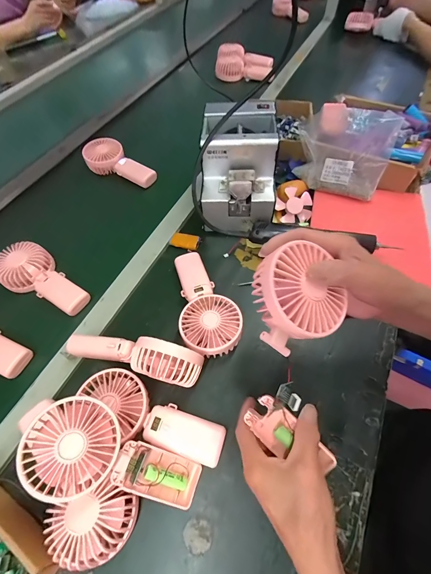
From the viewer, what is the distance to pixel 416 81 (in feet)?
2.459

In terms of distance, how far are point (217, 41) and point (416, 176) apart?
4.231ft

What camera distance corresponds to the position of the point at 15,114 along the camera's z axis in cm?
92.1

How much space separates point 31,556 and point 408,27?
1.375 m

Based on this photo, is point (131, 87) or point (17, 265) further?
point (131, 87)

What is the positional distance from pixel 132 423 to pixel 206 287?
0.686 ft

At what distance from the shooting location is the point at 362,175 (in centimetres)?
49.4

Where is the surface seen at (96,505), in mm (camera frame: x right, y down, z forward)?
(-120, 221, 278)

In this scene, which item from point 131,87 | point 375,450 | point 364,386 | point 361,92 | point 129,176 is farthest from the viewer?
point 131,87

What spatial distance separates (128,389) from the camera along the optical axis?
342 millimetres

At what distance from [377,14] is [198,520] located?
1364 mm

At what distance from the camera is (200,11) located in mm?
1183

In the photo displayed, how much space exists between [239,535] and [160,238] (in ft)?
1.411

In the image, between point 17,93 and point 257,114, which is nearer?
point 257,114

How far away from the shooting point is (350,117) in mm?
459

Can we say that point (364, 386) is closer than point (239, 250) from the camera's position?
Yes

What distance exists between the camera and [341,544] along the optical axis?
11.36 inches

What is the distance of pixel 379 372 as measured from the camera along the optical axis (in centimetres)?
37.6

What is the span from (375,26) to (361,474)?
1242 mm

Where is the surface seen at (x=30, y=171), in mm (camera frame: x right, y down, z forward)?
(-433, -271, 645)

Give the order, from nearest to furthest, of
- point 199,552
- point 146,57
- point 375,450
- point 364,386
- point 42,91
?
point 199,552, point 375,450, point 364,386, point 42,91, point 146,57

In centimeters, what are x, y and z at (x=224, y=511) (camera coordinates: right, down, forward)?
(1.0, 25.1, 30.8)

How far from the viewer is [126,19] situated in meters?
1.146
